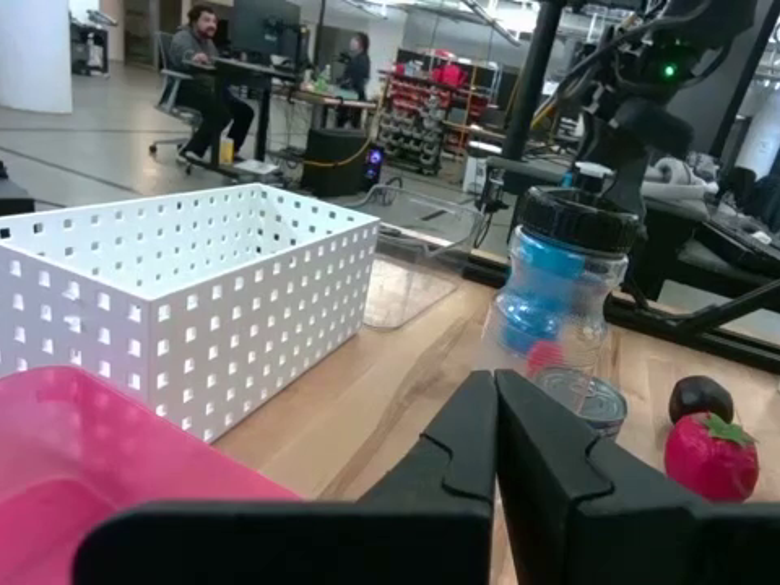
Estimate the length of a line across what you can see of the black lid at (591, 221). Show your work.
Actual size ≈ 6.4 cm
Edge pixels: (523, 203), (636, 234)
Apparent size = √((636 - 523)² + (234 - 203)²) = 117 px
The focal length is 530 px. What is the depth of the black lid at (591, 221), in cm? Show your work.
Depth = focal length × actual size / apparent size = 530 × 6.4 / 117 = 29.0 cm
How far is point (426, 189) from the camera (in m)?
5.01
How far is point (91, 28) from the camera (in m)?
4.75
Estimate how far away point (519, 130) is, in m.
1.13
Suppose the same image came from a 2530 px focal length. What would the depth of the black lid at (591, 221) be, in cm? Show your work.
Depth = focal length × actual size / apparent size = 2530 × 6.4 / 117 = 138.4 cm
